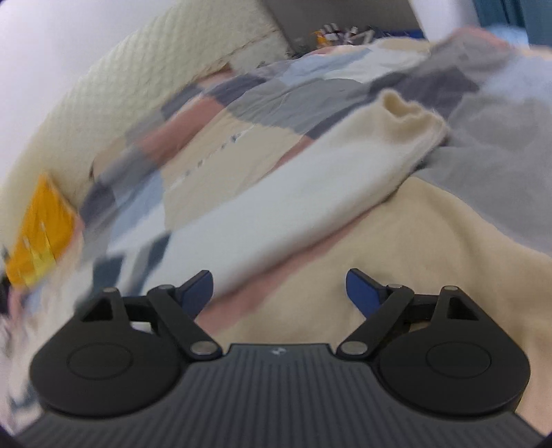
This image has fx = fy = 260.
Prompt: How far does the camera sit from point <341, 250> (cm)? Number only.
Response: 16.4

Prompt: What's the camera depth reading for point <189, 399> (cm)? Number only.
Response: 3.8

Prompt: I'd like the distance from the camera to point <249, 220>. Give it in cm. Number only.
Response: 22.9

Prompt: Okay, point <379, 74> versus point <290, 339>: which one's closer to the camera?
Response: point <290, 339>

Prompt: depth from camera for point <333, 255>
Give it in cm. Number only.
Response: 16.5

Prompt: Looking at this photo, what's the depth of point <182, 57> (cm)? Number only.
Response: 83.6

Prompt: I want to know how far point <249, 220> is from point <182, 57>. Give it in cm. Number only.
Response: 95.0

